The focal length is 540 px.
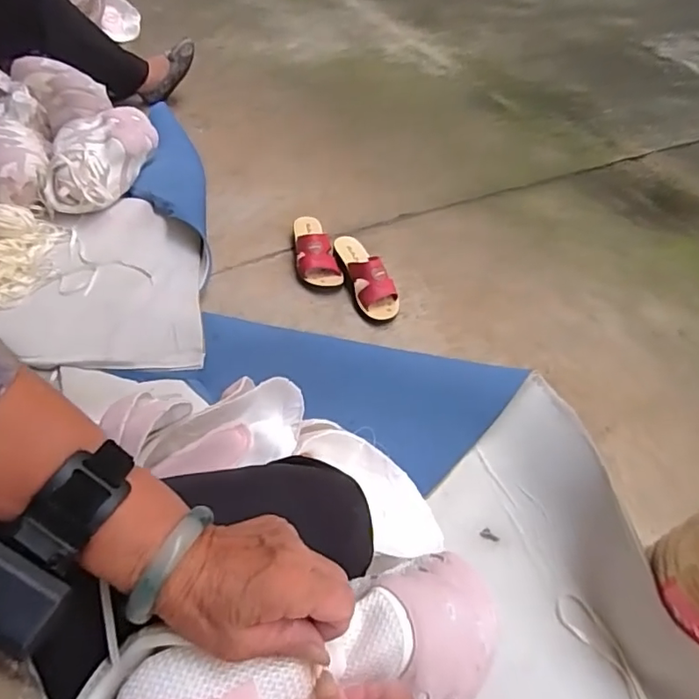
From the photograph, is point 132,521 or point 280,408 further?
point 280,408

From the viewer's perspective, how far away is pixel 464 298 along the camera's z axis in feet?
3.67

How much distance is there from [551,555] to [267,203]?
95.1cm

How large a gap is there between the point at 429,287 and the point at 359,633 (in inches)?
34.12

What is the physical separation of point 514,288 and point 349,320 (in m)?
0.37

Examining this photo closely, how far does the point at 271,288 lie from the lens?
3.595 feet

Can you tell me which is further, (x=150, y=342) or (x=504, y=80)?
(x=504, y=80)

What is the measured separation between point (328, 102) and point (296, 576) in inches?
64.40

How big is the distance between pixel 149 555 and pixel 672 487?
0.89m

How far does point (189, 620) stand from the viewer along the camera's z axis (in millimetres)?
291

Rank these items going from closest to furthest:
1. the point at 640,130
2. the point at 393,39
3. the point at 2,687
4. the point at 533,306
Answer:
the point at 2,687 < the point at 533,306 < the point at 640,130 < the point at 393,39

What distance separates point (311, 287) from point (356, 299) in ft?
0.32

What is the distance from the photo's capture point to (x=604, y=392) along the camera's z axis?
100.7cm

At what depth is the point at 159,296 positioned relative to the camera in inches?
40.09

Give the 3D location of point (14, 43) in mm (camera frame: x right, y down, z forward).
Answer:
(-812, -744, 1249)

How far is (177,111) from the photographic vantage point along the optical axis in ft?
4.85

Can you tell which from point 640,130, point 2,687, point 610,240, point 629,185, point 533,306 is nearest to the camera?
point 2,687

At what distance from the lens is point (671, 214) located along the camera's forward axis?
4.490 feet

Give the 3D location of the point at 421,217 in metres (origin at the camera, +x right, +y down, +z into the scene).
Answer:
(0.172, -0.322, 1.273)

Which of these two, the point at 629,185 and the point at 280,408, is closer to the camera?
the point at 280,408

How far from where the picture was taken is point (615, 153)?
1.63 meters

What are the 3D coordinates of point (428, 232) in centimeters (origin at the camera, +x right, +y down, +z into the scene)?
(18.5, -27.6, 123.0)

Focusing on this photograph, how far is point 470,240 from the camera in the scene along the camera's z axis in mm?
1229
